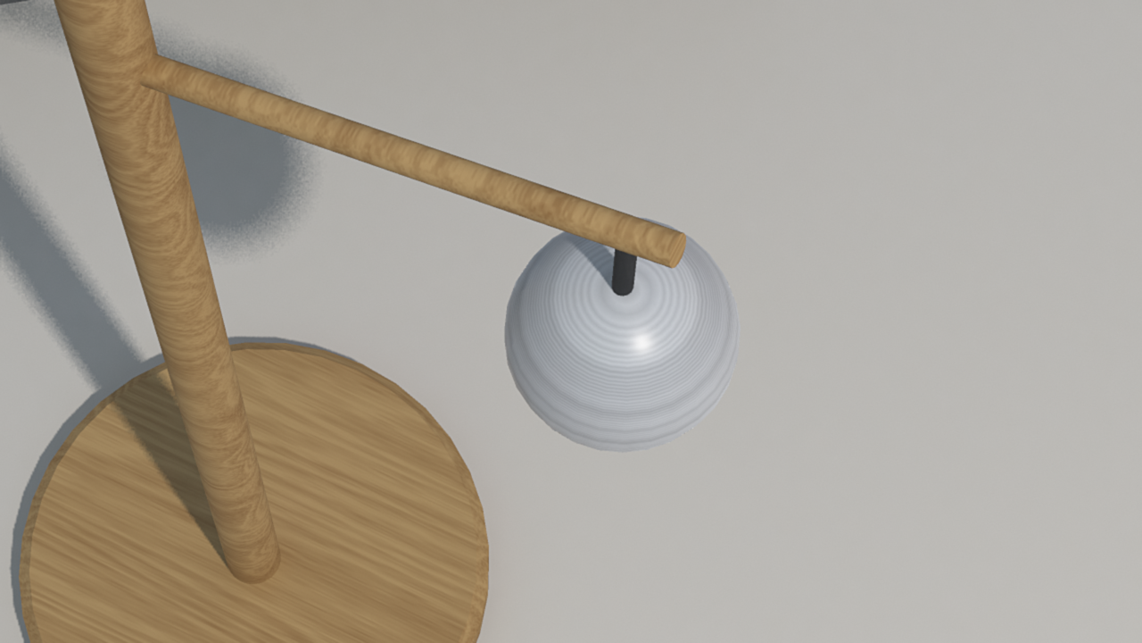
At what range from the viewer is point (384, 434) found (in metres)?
0.740

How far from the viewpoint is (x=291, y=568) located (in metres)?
0.727

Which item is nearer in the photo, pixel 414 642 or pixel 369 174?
pixel 414 642

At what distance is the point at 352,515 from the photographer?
0.732 meters

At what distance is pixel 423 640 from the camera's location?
72.1cm

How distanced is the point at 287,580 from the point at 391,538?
0.027m

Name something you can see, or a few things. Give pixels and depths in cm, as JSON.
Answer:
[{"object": "ball", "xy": [620, 344], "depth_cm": 45.3}]

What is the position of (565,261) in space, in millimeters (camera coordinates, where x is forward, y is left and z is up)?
(460, 1, 9)

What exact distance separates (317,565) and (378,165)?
0.961ft

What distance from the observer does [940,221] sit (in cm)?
77.9

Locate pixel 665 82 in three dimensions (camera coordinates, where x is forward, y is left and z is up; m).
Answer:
(0.792, -0.025, 0.064)

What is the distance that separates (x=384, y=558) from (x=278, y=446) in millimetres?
40

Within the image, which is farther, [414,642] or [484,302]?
[484,302]

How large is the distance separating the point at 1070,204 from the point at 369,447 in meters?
0.198

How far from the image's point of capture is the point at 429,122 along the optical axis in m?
0.786

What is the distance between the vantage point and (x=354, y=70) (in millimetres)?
792

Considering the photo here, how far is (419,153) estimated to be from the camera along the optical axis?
1.461 feet
